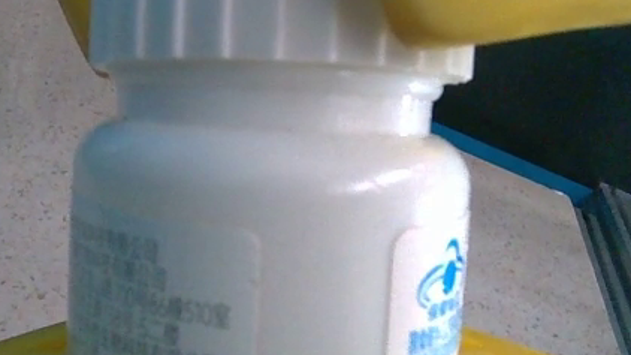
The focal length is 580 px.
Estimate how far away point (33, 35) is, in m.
0.57
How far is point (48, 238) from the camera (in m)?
0.36
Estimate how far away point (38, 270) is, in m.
0.34
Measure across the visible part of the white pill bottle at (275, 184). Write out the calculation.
Physical size ~ 4.3 cm
Edges: (74, 179), (470, 189)
Size in the image = sqrt((470 - 74)**2 + (189 - 179)**2) = 396 px
